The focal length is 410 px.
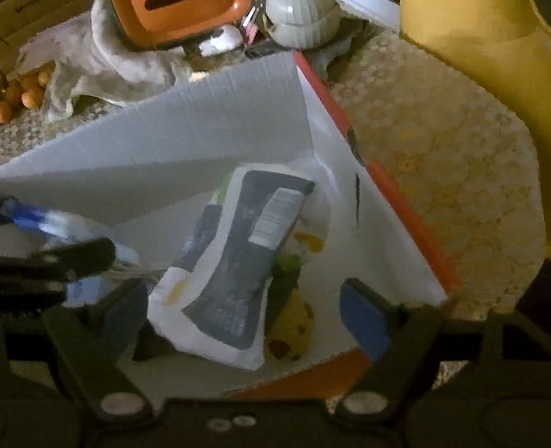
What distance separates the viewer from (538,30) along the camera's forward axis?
1.232 ft

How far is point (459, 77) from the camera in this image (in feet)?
1.30

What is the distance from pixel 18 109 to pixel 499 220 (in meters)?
0.64

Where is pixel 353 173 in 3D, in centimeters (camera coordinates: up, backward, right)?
(3.1, -24.9, 4.8)

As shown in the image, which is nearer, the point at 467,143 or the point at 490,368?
the point at 490,368

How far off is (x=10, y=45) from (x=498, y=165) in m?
1.74

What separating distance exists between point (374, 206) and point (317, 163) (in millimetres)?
131

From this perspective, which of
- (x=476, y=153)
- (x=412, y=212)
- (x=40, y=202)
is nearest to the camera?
(x=412, y=212)

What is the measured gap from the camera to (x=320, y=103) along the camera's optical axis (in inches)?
10.18

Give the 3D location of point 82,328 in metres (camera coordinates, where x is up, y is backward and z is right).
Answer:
(-0.023, -0.077, -0.040)

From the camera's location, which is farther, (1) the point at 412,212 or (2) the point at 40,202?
(2) the point at 40,202

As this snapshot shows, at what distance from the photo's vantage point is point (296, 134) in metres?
0.34

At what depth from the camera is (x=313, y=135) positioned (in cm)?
33.2

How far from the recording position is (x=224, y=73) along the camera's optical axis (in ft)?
0.90

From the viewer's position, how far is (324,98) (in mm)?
252

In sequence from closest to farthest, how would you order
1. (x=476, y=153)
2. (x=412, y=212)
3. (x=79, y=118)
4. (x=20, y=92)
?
1. (x=412, y=212)
2. (x=476, y=153)
3. (x=79, y=118)
4. (x=20, y=92)

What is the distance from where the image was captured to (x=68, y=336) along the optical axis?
0.07 meters

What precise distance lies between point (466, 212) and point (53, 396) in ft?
1.04

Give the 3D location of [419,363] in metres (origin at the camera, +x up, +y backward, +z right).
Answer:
(-0.026, -0.071, 0.027)

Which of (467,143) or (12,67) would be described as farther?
(12,67)

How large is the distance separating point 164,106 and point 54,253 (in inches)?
5.95

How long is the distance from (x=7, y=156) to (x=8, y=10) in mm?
1262

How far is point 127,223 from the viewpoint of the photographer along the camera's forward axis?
13.91 inches
